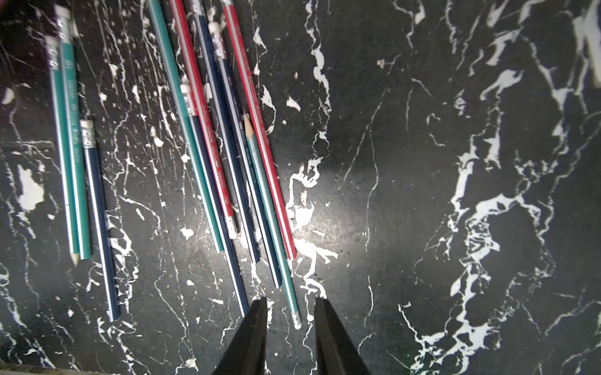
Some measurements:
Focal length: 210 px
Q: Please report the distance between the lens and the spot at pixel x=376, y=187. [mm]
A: 155 millimeters
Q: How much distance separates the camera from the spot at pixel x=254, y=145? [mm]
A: 150 millimeters
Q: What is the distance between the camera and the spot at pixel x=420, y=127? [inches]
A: 5.5 inches
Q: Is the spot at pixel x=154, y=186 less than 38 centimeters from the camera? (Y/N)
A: Y
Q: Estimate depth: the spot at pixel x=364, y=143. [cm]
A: 14.7 centimeters
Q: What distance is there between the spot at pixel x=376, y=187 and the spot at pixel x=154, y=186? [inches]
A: 7.0 inches
